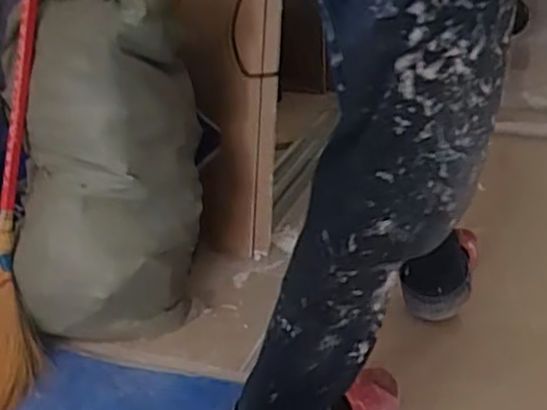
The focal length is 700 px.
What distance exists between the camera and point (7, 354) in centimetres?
123.1

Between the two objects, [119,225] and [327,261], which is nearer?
[327,261]

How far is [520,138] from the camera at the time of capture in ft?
6.310

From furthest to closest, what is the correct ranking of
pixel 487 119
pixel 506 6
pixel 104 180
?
pixel 104 180
pixel 487 119
pixel 506 6

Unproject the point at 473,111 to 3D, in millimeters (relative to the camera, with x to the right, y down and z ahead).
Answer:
(221, -104, 779)

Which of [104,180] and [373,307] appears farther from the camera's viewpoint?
[104,180]

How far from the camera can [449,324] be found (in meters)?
1.275

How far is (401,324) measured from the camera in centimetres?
128.7

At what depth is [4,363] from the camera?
123.3cm

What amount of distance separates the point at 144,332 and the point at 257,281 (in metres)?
0.250

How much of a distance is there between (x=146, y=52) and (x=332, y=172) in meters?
0.467

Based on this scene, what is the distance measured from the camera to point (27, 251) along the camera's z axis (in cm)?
123.6

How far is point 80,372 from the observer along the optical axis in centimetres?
122.5

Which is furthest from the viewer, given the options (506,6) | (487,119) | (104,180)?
(104,180)

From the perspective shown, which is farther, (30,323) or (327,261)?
(30,323)

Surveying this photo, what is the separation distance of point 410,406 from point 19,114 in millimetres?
887

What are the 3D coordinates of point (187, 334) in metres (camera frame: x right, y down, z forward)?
(-0.161, 0.244, 1.314)

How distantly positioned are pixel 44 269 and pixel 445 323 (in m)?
0.728

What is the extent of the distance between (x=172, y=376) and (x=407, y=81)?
70.1cm

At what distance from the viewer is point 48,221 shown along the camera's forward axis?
1.220 metres

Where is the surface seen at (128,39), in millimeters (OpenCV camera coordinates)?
(-235, -269, 1140)

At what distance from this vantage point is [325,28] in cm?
104.2

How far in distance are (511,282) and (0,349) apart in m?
0.907
